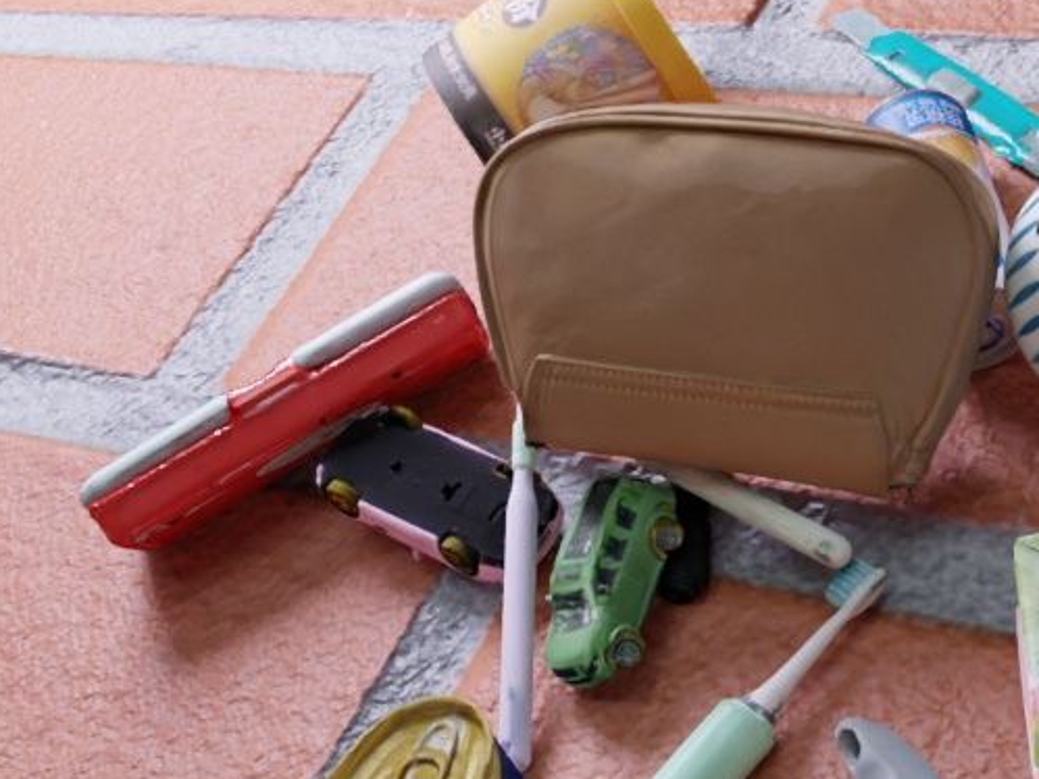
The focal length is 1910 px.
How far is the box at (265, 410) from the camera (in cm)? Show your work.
Edge pixels: (99, 529), (475, 304)
True size ≈ 20.6 cm
Apparent size = sqrt((475 - 99)^2 + (529 - 304)^2) = 438 px
Depth = focal length * true size / apparent size = 1910 * 20.6 / 438 = 89.8 cm
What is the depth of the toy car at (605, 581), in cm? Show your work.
Edge pixels: (644, 476), (571, 687)
True size ≈ 9.0 cm
Apparent size = sqrt((644 - 571)^2 + (687 - 476)^2) = 223 px
Depth = focal length * true size / apparent size = 1910 * 9.0 / 223 = 77.1 cm
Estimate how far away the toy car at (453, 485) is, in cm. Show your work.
Edge pixels: (333, 444), (552, 550)
True size ≈ 10.8 cm
Apparent size = sqrt((552 - 333)^2 + (550 - 444)^2) = 243 px
Depth = focal length * true size / apparent size = 1910 * 10.8 / 243 = 84.9 cm
